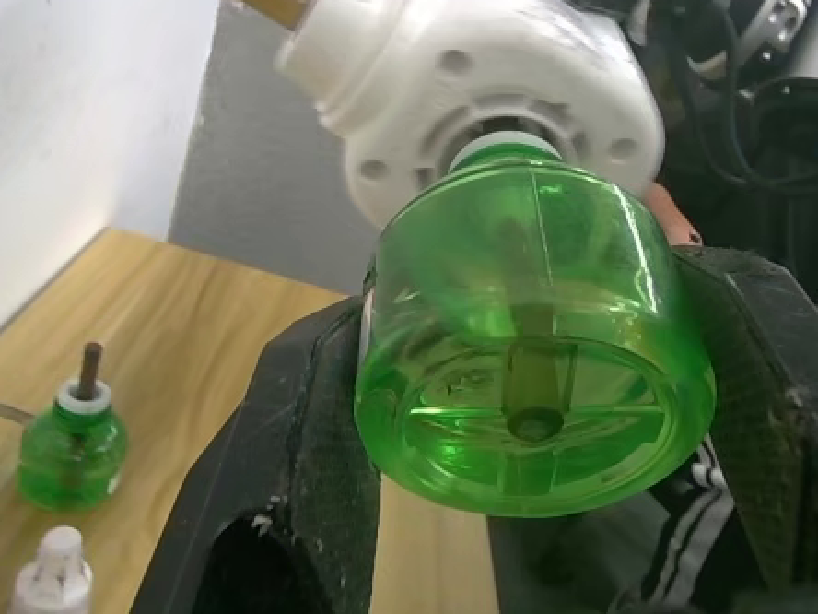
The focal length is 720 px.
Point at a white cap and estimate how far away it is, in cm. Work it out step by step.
Location: (50, 585)
Endpoints: (16, 576), (91, 596)
Size in pixels = √((91 - 16)² + (596 - 576)²) = 78 px
Physical size ≈ 2.9 cm
Distance = focal length · physical size / size in pixels = 720 · 2.9 / 78 = 26.8 cm
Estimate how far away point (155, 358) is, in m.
0.453
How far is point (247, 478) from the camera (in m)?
0.064
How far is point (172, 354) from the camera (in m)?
0.464
